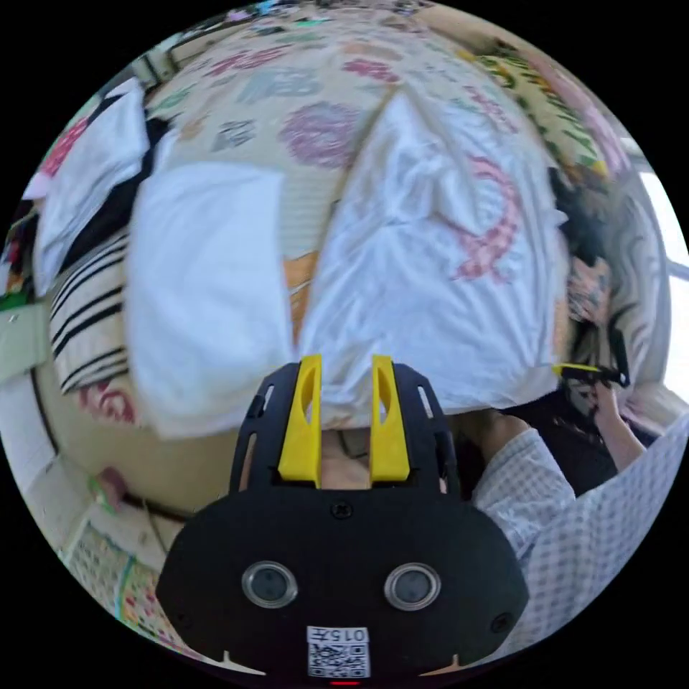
Input: hey which is further back, pixel x=331, y=278 or pixel x=456, y=379
Output: Of the two, pixel x=331, y=278 and pixel x=456, y=379, the farther is pixel x=456, y=379.
Input: depth of pixel x=375, y=179
Round it.
Output: Seen from the camera, pixel x=375, y=179 lies at a depth of 26 cm.
Input: Which has the larger distance to the camera, pixel x=465, y=349 or pixel x=331, y=236?
Output: In this photo, of pixel x=465, y=349 and pixel x=331, y=236, the more distant one is pixel x=465, y=349.
Input: What is the direct line distance between pixel x=375, y=179 and pixel x=395, y=310? Round it.
Output: From pixel x=375, y=179 to pixel x=395, y=310 it is 23 cm.
Input: Distance of pixel x=448, y=186 from the lens? Round it.
Output: Seen from the camera, pixel x=448, y=186 lies at a depth of 29 cm.
Input: i need the depth for pixel x=395, y=310
Round it.
Output: Pixel x=395, y=310 is at a depth of 34 cm.
Input: Distance from pixel x=456, y=379 to pixel x=448, y=186? Round it.
Output: The distance separating pixel x=448, y=186 and pixel x=456, y=379 is roughly 40 cm.
Input: What's the 3D distance pixel x=331, y=278 to pixel x=465, y=349? Round it.
Output: From pixel x=331, y=278 to pixel x=465, y=349 it is 31 cm.
